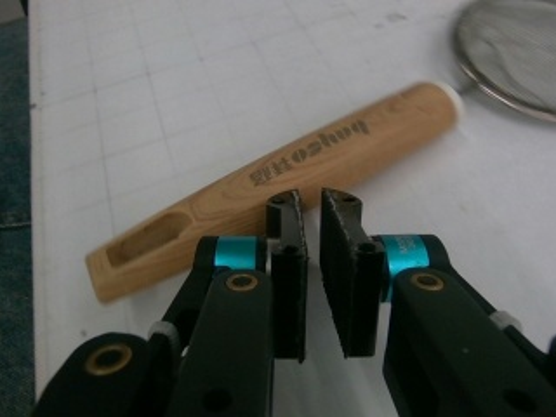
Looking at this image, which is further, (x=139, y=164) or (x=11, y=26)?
(x=11, y=26)

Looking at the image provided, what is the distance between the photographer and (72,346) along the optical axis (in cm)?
10.4

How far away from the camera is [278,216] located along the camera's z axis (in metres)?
0.09

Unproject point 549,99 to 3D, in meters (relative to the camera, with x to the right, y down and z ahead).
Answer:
(0.099, -0.040, 0.138)

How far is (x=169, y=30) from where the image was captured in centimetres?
17.6

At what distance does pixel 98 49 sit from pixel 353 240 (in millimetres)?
159

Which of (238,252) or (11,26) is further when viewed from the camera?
(11,26)

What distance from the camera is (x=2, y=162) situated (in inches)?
9.67

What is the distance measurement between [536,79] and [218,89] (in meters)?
0.12

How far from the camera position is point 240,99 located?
0.15 metres

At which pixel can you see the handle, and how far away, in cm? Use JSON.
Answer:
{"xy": [277, 185], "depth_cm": 10.1}

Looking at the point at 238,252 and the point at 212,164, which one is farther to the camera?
the point at 212,164

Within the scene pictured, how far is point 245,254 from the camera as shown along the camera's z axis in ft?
0.26

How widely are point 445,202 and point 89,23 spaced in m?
0.18

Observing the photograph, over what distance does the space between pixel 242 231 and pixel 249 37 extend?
10.9 cm

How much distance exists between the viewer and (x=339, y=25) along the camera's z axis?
0.555ft

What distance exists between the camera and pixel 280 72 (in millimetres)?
156

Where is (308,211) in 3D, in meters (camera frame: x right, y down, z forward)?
(0.008, 0.001, 0.105)
